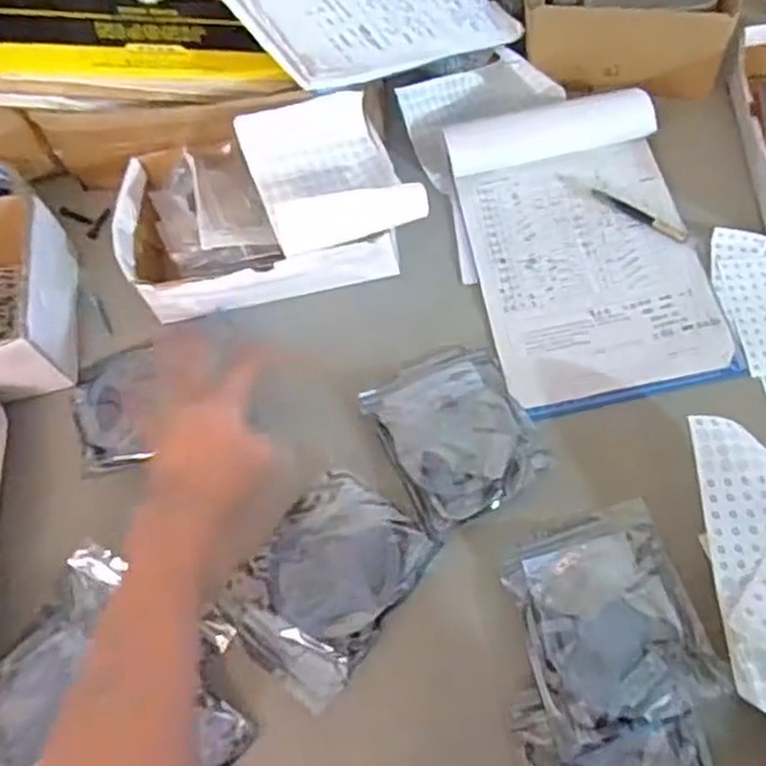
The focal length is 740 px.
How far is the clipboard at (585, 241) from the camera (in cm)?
70.8
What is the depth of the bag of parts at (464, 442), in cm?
61.8
